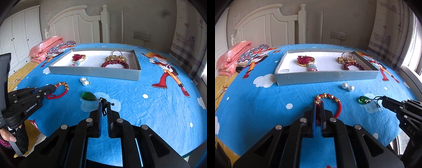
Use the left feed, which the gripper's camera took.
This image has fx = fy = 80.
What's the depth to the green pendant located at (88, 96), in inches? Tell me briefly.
The green pendant located at (88, 96) has a depth from the camera of 6.3 inches.

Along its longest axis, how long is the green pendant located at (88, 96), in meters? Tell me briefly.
Judging from the image, the green pendant located at (88, 96) is about 0.031 meters long.

